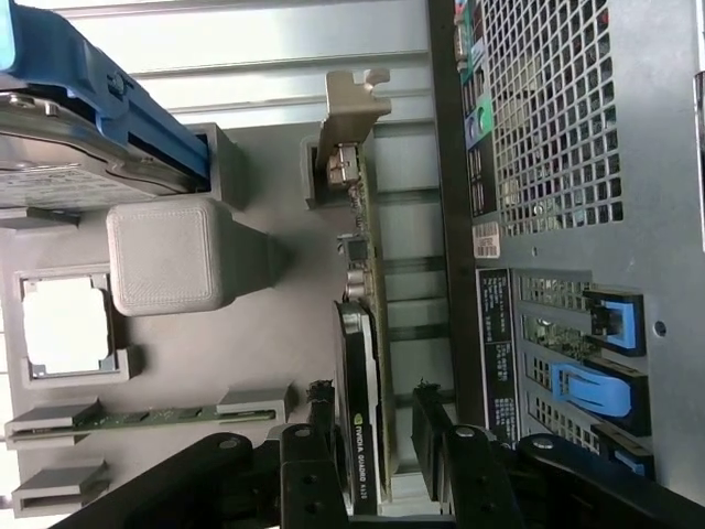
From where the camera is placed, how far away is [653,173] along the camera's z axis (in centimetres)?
9.8

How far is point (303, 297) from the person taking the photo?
248mm

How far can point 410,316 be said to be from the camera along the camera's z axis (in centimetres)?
25.4

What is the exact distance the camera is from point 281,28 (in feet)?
0.815

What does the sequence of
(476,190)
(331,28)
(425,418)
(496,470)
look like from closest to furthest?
(496,470)
(425,418)
(476,190)
(331,28)

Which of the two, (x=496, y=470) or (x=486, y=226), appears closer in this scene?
(x=496, y=470)

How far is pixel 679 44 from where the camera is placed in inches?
3.47

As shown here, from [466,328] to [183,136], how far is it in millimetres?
170

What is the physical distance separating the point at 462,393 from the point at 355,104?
0.573 feet

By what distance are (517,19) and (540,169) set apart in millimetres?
59

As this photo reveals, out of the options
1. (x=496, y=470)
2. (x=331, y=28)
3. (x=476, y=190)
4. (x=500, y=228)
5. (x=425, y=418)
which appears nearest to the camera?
(x=496, y=470)

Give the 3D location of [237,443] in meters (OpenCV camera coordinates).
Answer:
(-0.026, 0.040, 0.099)

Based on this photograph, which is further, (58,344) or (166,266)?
(58,344)

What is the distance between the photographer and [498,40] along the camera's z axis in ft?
0.591

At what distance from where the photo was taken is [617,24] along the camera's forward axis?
106mm

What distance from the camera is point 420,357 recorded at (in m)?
0.254

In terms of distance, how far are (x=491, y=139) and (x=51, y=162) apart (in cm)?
17.3

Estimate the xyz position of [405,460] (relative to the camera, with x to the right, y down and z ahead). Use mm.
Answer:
(32, 113, 257)

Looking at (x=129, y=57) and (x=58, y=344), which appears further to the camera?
(x=129, y=57)

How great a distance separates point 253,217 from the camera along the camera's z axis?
24.7 cm

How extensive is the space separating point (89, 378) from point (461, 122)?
9.55 inches

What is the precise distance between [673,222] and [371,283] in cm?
10.0

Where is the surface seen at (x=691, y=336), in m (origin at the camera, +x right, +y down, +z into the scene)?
(0.073, 0.014, 0.091)
